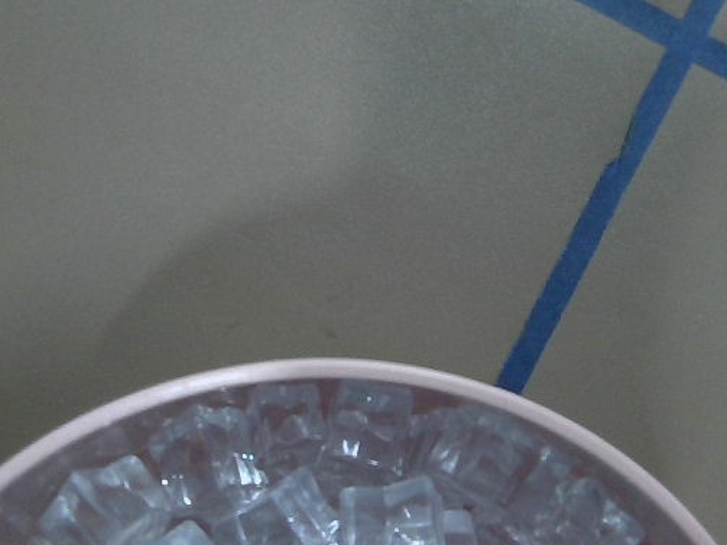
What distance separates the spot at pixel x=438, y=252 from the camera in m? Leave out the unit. 0.224
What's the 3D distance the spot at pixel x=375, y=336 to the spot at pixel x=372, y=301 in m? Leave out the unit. 0.012
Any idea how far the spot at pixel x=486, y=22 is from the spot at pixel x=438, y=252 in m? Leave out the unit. 0.076
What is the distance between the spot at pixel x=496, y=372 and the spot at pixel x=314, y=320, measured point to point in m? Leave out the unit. 0.064
